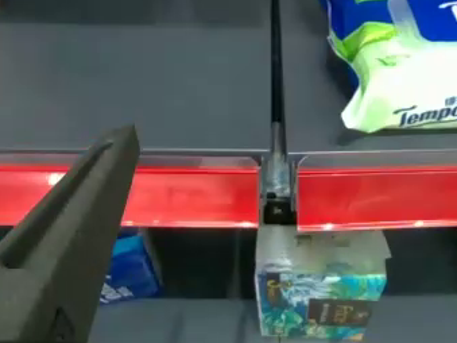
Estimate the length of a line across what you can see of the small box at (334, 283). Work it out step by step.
True size ≈ 13.9 cm
Opposite edges: (255, 280), (384, 286)
Size in the image = √((384 - 255)² + (286 - 280)²) = 129 px
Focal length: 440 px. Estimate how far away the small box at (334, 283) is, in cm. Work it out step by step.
Depth = focal length · true size / size in the image = 440 · 13.9 / 129 = 47.4 cm
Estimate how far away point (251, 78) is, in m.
0.311
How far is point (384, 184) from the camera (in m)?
0.276
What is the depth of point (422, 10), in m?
0.283
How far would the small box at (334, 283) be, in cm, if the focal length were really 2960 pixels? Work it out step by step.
Depth = focal length · true size / size in the image = 2960 · 13.9 / 129 = 318.9 cm
